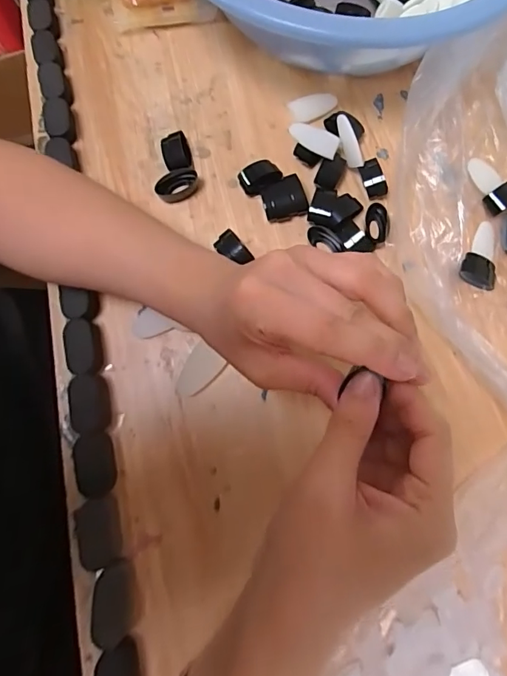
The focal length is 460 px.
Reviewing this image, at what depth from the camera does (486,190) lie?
13.73 inches

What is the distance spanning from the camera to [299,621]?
20.6 cm

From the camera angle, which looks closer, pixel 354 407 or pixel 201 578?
pixel 354 407

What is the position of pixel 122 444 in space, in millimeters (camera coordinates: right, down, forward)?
(-82, 61, 356)

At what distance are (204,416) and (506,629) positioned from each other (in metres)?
0.229

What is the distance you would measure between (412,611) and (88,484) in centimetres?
21.3

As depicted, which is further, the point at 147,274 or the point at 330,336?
the point at 147,274

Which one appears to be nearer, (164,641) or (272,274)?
(272,274)

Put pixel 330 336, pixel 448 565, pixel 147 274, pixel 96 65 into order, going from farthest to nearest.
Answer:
1. pixel 96 65
2. pixel 448 565
3. pixel 147 274
4. pixel 330 336

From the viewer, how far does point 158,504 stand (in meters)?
0.352

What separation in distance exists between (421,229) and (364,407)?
0.192m

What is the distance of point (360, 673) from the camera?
317 millimetres

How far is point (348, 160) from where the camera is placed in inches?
14.05

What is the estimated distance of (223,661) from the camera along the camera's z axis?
230 millimetres

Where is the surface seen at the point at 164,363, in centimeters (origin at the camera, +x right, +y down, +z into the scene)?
(-5.9, 1.0, 36.3)

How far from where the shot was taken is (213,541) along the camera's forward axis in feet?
1.118

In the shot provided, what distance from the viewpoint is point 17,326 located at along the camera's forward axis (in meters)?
0.492

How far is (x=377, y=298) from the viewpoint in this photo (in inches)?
8.79

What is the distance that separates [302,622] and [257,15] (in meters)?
0.331

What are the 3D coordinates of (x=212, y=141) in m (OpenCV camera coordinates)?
(-0.035, -0.173, 0.381)

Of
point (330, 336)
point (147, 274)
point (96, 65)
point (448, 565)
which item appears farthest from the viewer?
point (96, 65)

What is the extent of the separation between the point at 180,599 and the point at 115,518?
6.3 cm

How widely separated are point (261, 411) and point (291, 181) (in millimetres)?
176
